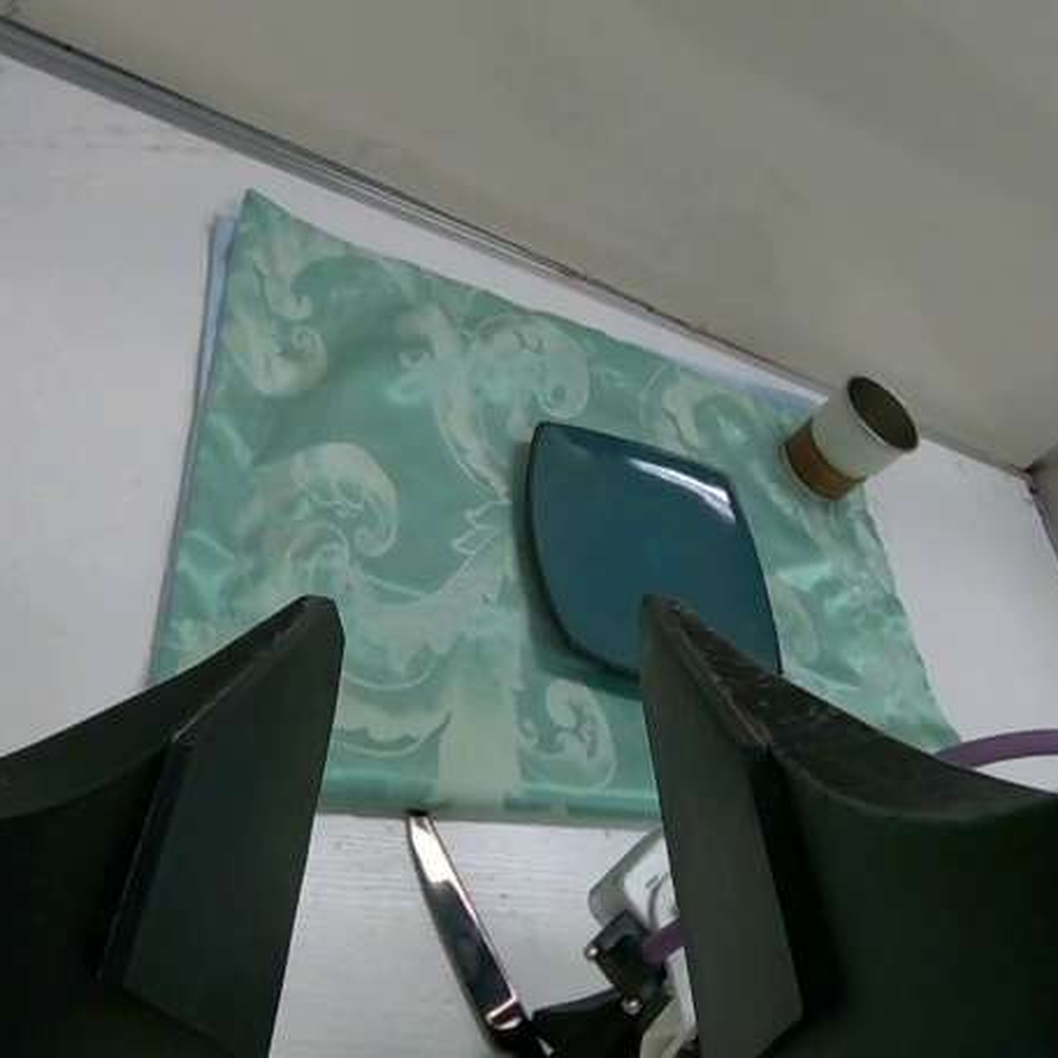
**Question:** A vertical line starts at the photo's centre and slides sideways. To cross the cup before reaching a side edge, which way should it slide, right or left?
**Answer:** right

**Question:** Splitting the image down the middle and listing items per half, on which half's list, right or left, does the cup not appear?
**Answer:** left

